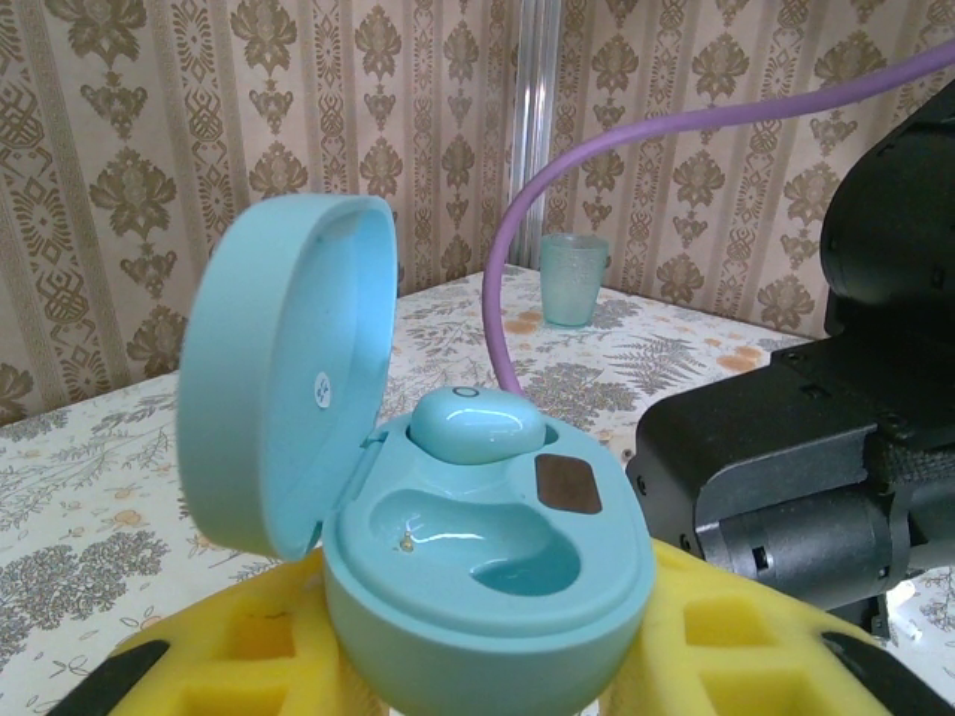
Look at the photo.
Q1. Compared with the seated earbud at 466,425, which side edge of the frame is the lid at 254,399 farther from, right or left?
A1. right

Q2. Were the wrist camera rolled upside down about its lens axis, would the lid at 254,399 show up to the right or left of the seated earbud at 466,425?
A2. right

